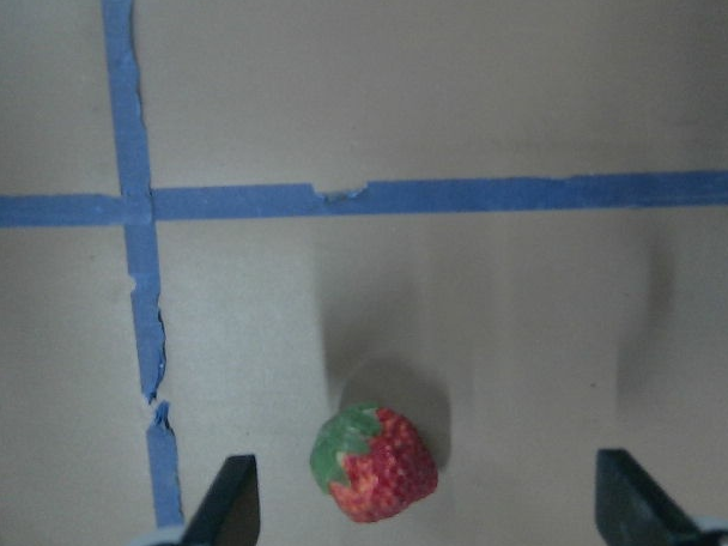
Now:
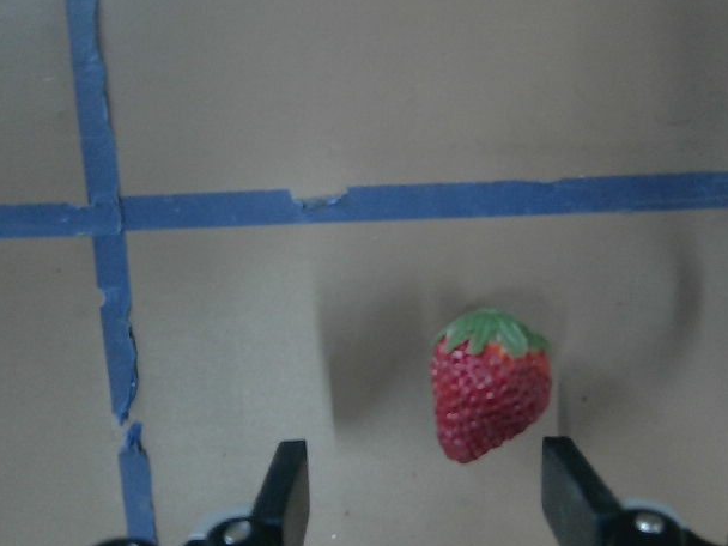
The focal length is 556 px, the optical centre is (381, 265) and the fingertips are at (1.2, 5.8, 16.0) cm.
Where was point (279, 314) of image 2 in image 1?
[301, 301]
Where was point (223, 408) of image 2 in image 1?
[246, 390]
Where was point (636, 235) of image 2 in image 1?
[642, 229]
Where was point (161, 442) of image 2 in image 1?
[187, 421]
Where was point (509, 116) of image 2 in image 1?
[523, 116]
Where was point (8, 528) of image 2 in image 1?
[40, 501]
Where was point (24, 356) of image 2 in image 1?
[58, 338]
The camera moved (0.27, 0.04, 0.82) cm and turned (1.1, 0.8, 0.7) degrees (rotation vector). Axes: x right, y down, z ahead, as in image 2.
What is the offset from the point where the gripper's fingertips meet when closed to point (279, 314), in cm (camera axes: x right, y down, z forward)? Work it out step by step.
Same point in image 1: (301, 301)
Lens distortion: small
Corrected for the turn = (301, 301) rotated by (-1.1, -0.8, -0.7) degrees = (293, 313)
Shift in x = 293 - 279 = 14 px
Pixels from centre = 293 - 381 = -88 px
Depth = (focal length * move right - pixels from centre * move ahead) / shift = (556 * 0.27 - (-88) * 0.82) / 14 = (150.12 - (-72.16)) / 14 = 222.28 / 14 = 15.9 cm
Right of the camera = (x - centre x) * depth / focal length = (279 - 381) * 15.9 / 556 = -2.9 cm
Down from the camera = (y - centre y) * depth / focal length = (314 - 265) * 15.9 / 556 = 1.4 cm
Offset = (right, down, depth) - fingertips = (-2.9, 1.4, 15.9) - (1.2, 5.8, 16.0) = (-4.1, -4.4, -0.1) cm
Between the fingers? no
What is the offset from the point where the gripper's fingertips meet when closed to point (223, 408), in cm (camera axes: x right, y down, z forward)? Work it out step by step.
Same point in image 1: (246, 390)
Lens distortion: small
Corrected for the turn = (246, 390) rotated by (-1.1, -0.8, -0.7) degrees = (239, 403)
Shift in x = 239 - 223 = 16 px
Pixels from centre = 239 - 381 = -142 px
Depth = (focal length * move right - pixels from centre * move ahead) / shift = (556 * 0.27 - (-142) * 0.82) / 16 = (150.12 - (-116.44)) / 16 = 266.56 / 16 = 16.7 cm
Right of the camera = (x - centre x) * depth / focal length = (223 - 381) * 16.7 / 556 = -4.7 cm
Down from the camera = (y - centre y) * depth / focal length = (408 - 265) * 16.7 / 556 = 4.3 cm
Offset = (right, down, depth) - fingertips = (-4.7, 4.3, 16.7) - (1.2, 5.8, 16.0) = (-5.9, -1.5, 0.7) cm
Between the fingers? no
